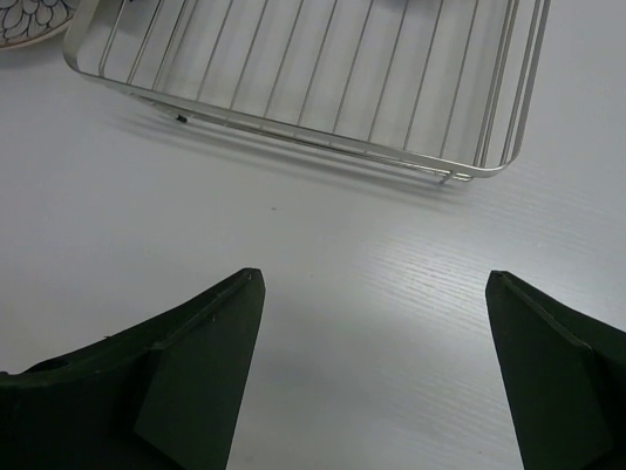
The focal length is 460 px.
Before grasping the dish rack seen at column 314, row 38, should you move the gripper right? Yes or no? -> No
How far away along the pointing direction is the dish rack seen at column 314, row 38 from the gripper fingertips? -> It's 0.316 metres.
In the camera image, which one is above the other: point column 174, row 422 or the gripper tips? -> The gripper tips appear above point column 174, row 422 in the camera image.
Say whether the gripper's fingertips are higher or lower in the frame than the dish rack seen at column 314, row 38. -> In the frame, the gripper's fingertips appear lower than the dish rack seen at column 314, row 38.
